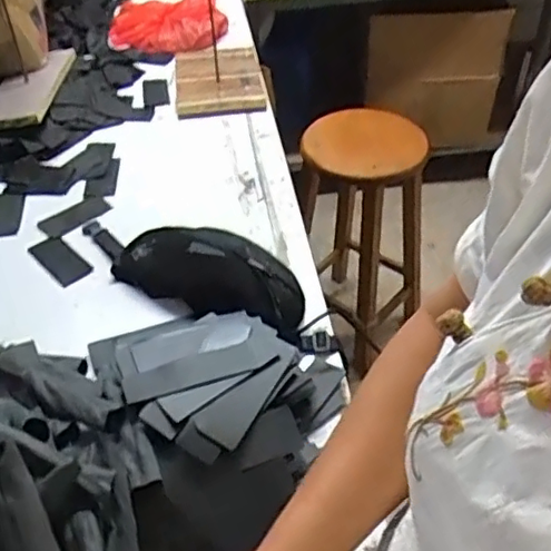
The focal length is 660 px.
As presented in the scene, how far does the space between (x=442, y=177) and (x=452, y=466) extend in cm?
197.5

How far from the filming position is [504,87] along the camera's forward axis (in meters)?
2.269

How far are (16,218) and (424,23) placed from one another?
1.374 metres

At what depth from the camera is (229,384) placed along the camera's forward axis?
74.3 cm

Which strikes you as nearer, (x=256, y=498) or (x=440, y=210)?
(x=256, y=498)

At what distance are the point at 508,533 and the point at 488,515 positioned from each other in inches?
0.40

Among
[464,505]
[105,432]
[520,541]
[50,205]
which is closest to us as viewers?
[520,541]

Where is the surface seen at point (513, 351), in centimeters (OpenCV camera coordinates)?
(9.6, 3.0, 27.4)

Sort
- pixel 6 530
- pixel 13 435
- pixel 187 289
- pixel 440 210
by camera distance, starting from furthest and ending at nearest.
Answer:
pixel 440 210, pixel 187 289, pixel 13 435, pixel 6 530

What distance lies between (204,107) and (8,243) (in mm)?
501

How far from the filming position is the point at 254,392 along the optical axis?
0.740 meters

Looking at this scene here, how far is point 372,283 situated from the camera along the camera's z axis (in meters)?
1.747

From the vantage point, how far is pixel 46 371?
79.1 centimetres

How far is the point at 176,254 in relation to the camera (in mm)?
970

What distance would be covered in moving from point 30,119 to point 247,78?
48.6 cm

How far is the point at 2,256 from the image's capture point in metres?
1.036

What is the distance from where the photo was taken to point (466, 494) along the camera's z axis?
0.874 ft

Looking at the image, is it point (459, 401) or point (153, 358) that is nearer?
point (459, 401)

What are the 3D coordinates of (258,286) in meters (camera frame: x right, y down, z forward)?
(-0.023, 0.015, 0.898)

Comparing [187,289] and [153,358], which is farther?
[187,289]

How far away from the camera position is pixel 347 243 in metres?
1.934

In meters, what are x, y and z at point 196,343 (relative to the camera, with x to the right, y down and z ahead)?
(-0.095, 0.081, 0.798)

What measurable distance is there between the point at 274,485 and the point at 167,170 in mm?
685
